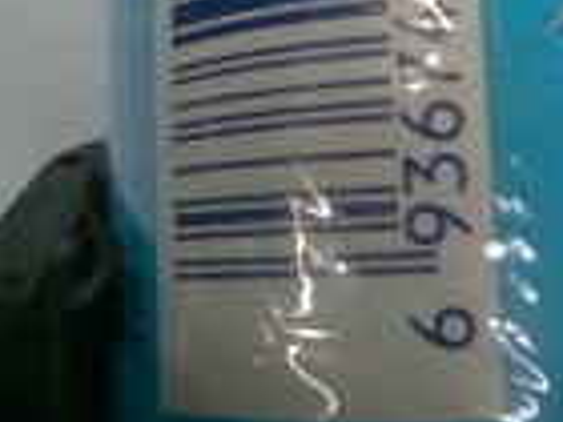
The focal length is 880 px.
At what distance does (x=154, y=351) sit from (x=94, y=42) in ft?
0.260

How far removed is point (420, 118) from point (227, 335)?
0.022 meters

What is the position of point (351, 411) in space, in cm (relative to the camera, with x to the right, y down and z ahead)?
(0.5, 1.4, 6.3)

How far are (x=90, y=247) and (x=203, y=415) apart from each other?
22mm

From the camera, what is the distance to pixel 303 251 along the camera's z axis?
6.5 centimetres

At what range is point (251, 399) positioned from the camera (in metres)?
0.066

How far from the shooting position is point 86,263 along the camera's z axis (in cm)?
8.0

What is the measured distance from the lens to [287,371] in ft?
0.212

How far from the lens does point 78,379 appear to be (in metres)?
0.075

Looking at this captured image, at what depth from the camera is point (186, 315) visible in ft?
0.227

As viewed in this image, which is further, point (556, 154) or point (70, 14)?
point (70, 14)

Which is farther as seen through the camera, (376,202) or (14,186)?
(14,186)

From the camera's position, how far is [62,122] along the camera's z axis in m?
0.139

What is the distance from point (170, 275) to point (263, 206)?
0.010 metres

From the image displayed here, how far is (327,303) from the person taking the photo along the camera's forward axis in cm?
6.4

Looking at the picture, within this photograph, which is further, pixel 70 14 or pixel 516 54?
pixel 70 14

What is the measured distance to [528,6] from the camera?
0.062 meters

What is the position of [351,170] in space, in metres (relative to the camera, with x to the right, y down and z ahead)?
(0.005, -0.003, 0.064)

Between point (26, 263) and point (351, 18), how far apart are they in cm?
3.4

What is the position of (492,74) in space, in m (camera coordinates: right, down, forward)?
(0.015, -0.010, 0.062)
